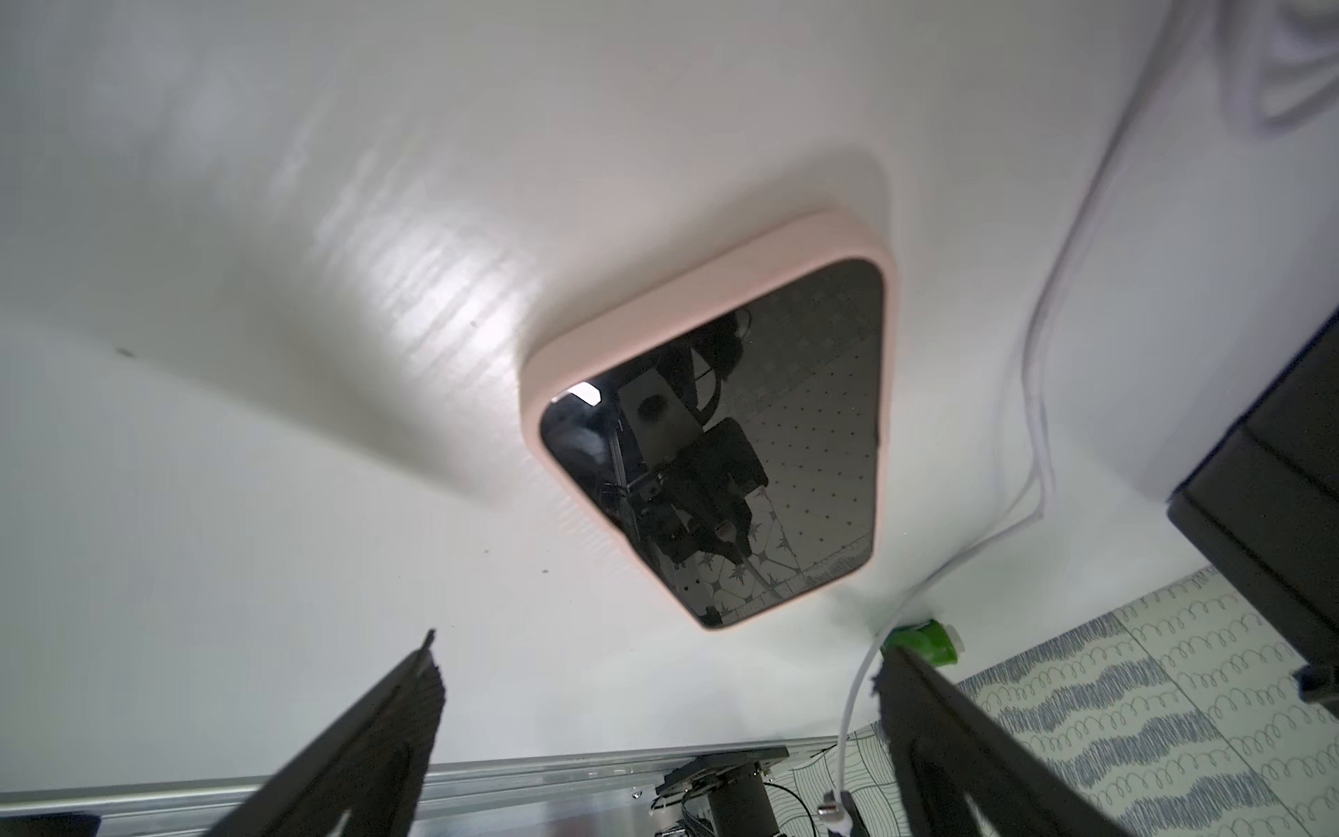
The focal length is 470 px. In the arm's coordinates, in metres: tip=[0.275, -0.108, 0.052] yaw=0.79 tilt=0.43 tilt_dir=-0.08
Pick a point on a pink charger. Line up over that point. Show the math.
Pink charger: pixel (704, 408)
Going straight down, the gripper lands at: (625, 524)
Gap right in the image ≈ 0.019 m
Gap up in the image ≈ 0.035 m
Image right, in the arm's axes = (cos(yaw), sin(yaw)) = (cos(0.79), sin(0.79)) = (0.704, 0.710)
Image up, in the arm's axes = (-sin(yaw), cos(yaw)) = (-0.710, 0.704)
Move = gap right * image right + gap up * image up = 0.019 * (0.704, 0.710) + 0.035 * (-0.710, 0.704) = (-0.011, 0.038) m
Goal = tip + move = (0.275, -0.108) + (-0.011, 0.038) = (0.264, -0.070) m
Distance to move = sqrt((-0.011)^2 + 0.038^2) = 0.040 m
Already lined up (within 0.02 m)? 0.040 >= 0.02, so no
